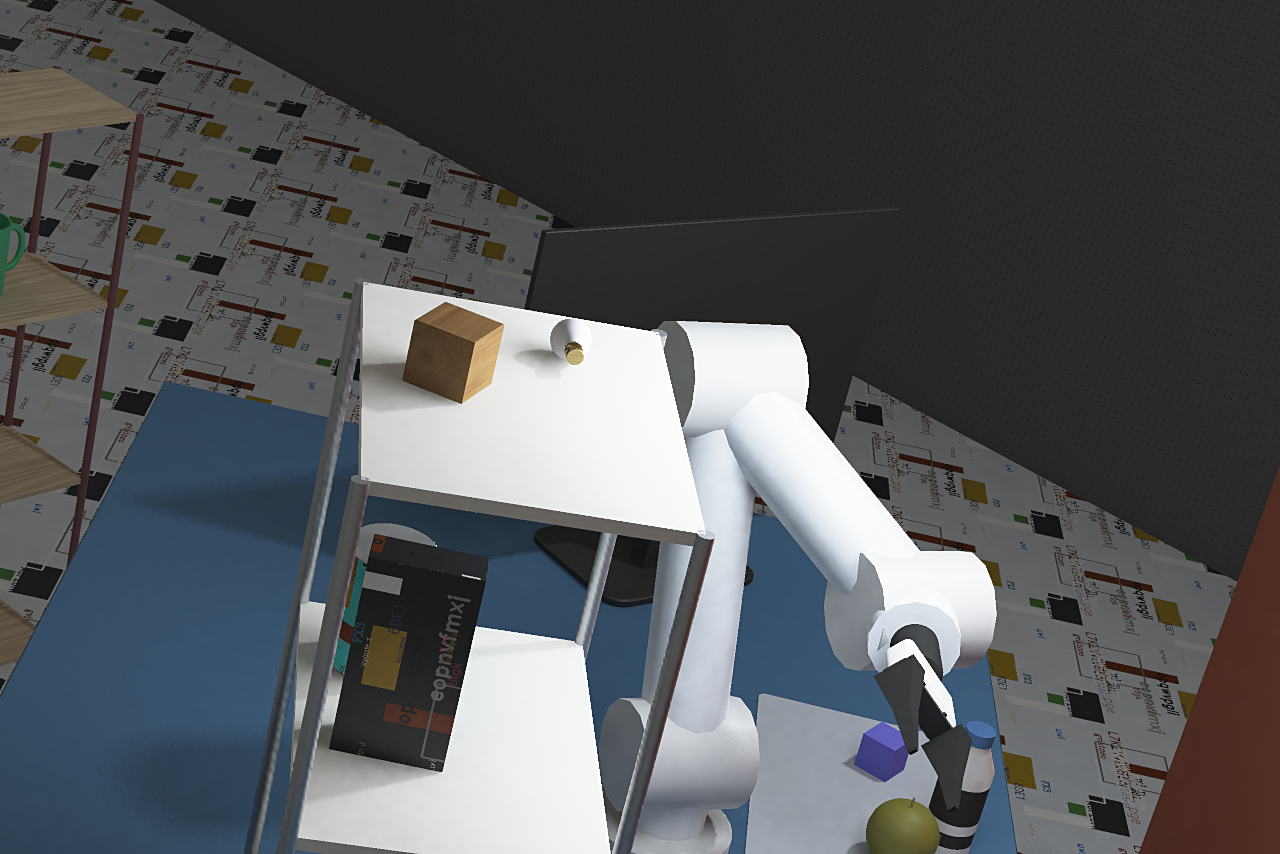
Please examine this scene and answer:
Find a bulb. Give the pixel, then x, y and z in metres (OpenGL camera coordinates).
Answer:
[571,340], at (-0.051, 0.065, -1.993)

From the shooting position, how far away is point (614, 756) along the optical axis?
246.5cm

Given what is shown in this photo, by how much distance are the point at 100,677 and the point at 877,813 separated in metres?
0.762

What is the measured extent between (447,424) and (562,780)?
324 mm

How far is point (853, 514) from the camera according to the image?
234.4 cm

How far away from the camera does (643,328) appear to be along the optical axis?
2.854 m

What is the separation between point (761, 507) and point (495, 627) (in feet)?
6.964

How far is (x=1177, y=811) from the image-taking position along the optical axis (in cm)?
327.4

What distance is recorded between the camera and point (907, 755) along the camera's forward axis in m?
2.734

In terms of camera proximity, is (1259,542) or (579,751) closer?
(579,751)

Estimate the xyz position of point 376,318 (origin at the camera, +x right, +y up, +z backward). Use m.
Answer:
(-0.199, 0.082, -2.005)

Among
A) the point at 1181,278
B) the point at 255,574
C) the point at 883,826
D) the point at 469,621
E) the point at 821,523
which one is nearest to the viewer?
the point at 469,621

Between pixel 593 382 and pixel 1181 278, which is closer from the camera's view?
pixel 593 382

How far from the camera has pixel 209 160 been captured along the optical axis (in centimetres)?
586.5

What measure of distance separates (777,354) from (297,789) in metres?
0.709

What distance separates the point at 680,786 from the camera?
242.2cm

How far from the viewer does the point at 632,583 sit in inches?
116.55

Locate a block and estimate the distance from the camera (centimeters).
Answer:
(453, 352), 189.1 centimeters

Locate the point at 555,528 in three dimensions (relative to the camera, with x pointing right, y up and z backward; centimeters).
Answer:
(-9.7, -11.6, -303.8)
